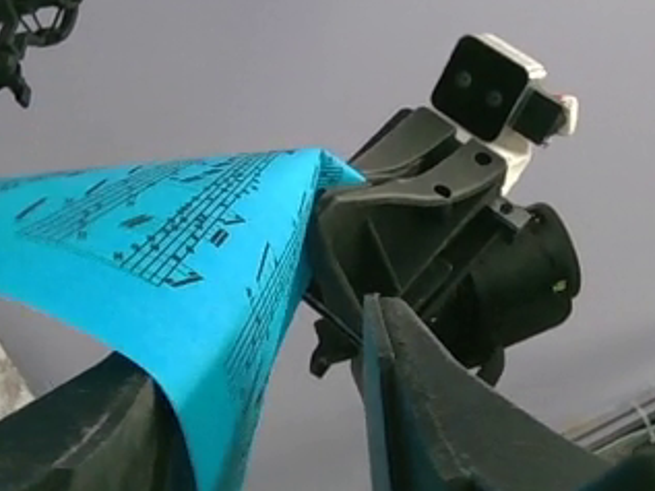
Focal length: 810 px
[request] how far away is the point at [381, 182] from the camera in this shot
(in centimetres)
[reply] Looks like 31.8 centimetres.
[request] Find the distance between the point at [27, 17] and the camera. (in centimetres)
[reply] Roughly 53.8 centimetres from the viewpoint.
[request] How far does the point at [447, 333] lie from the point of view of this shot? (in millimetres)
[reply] Approximately 445 millimetres.
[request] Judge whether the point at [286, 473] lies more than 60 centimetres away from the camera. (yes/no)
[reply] yes
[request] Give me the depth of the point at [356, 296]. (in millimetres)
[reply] Approximately 319 millimetres.
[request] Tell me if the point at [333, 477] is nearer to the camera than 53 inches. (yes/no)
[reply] yes
